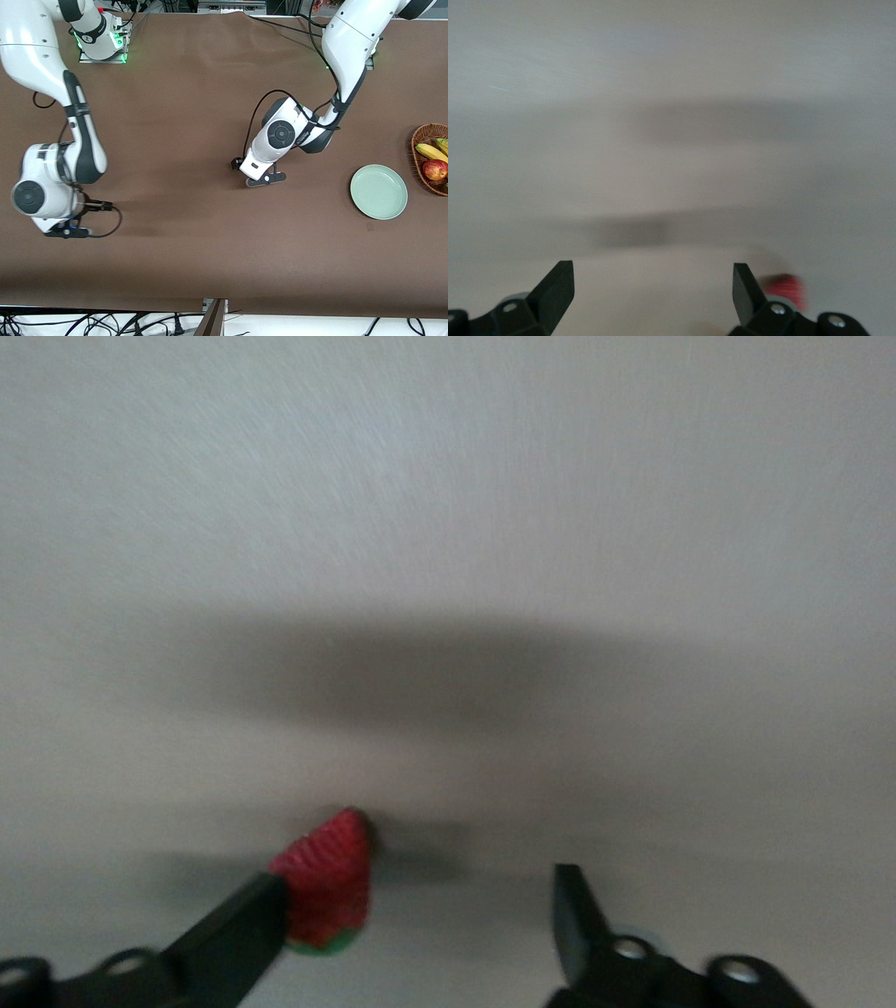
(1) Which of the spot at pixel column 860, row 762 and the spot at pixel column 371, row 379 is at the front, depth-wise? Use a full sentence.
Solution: In this photo, of the spot at pixel column 860, row 762 and the spot at pixel column 371, row 379, the one closer to the camera is the spot at pixel column 371, row 379.
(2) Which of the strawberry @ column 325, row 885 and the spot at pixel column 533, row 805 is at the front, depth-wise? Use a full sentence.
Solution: In this photo, of the strawberry @ column 325, row 885 and the spot at pixel column 533, row 805, the one closer to the camera is the strawberry @ column 325, row 885.
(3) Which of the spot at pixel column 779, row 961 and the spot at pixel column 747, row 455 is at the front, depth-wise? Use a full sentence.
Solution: In this photo, of the spot at pixel column 779, row 961 and the spot at pixel column 747, row 455, the one closer to the camera is the spot at pixel column 747, row 455.
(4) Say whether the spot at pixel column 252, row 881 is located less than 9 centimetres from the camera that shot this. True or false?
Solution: false
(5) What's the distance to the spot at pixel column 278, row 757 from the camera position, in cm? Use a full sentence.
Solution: The distance from the camera to the spot at pixel column 278, row 757 is 15.9 centimetres.
